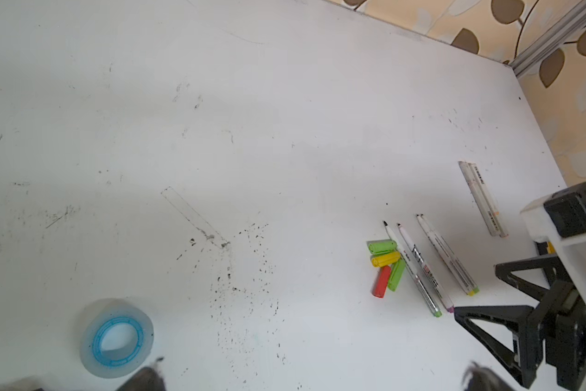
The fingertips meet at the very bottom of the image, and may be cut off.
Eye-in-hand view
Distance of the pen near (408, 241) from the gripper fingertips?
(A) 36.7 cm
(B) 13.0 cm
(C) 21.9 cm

A

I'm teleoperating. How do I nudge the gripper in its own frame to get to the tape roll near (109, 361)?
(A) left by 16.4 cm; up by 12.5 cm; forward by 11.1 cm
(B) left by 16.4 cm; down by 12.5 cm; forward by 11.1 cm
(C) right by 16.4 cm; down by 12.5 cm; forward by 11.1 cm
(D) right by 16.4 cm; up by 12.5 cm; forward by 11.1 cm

B

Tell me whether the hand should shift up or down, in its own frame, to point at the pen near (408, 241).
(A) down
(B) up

A

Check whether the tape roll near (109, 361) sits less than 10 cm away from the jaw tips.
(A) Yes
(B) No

B

